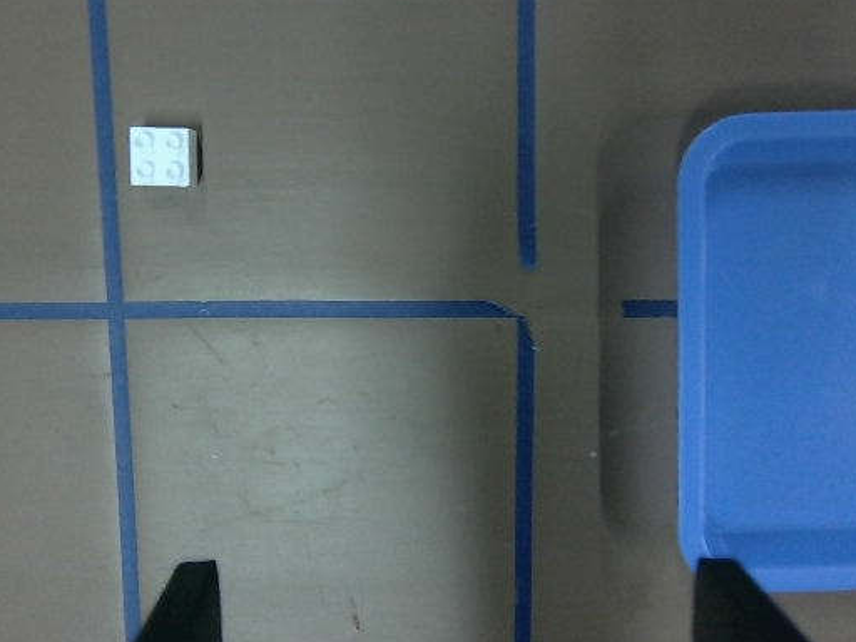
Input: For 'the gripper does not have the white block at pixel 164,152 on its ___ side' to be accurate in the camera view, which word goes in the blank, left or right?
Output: right
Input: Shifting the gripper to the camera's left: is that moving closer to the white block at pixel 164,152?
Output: yes
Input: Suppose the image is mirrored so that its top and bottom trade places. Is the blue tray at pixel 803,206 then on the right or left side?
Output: right
